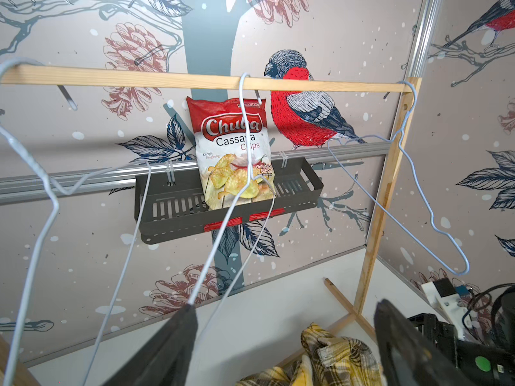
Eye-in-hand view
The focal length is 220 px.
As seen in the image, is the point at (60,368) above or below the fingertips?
In the image, the point at (60,368) is below the fingertips.

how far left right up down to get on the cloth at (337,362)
Shift 102mm right and 354mm down.

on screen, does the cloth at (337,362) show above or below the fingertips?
The cloth at (337,362) appears below the fingertips in the frame.

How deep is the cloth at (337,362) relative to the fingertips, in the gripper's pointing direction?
Around 155mm to go.

